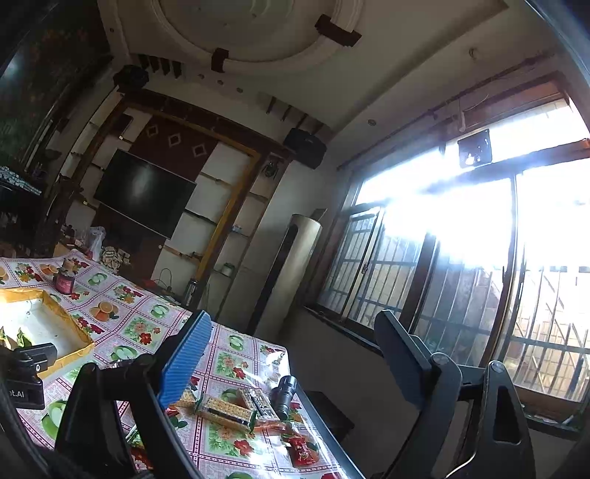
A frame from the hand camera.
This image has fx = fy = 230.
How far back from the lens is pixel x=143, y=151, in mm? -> The camera is 2142 millimeters from pixel x=143, y=151.
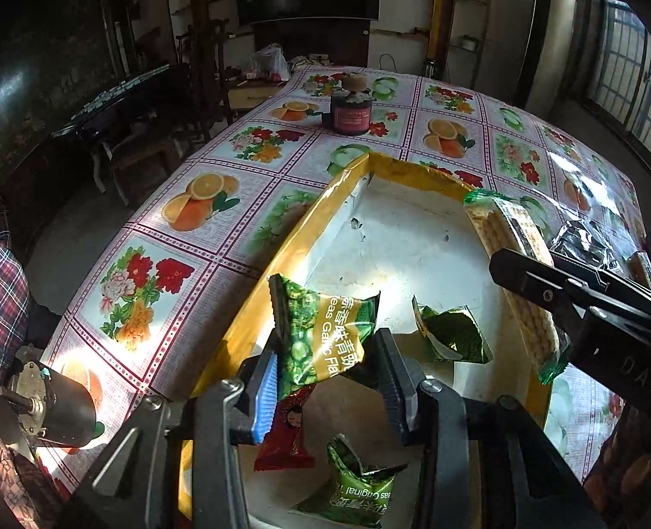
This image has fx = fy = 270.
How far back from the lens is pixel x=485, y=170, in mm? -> The camera is 298 millimeters from pixel x=485, y=170.
